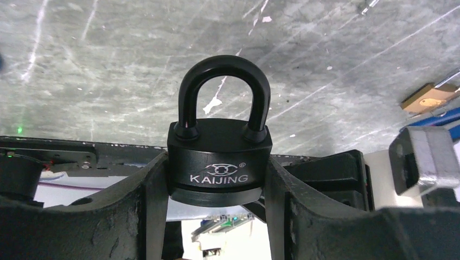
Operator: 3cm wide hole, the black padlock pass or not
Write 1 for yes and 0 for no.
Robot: 0
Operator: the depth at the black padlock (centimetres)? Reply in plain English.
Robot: The camera is separated from the black padlock by 11.3cm.
